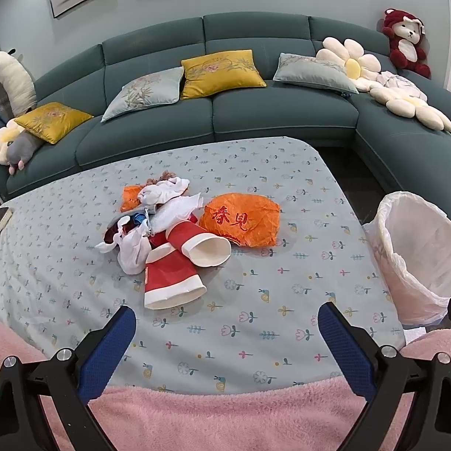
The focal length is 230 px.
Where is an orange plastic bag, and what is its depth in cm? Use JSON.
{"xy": [247, 220], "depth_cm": 37.3}
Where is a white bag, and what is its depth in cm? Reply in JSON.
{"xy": [405, 240], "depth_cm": 43.6}
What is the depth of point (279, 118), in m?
0.870
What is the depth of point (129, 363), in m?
0.262
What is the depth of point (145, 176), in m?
0.528
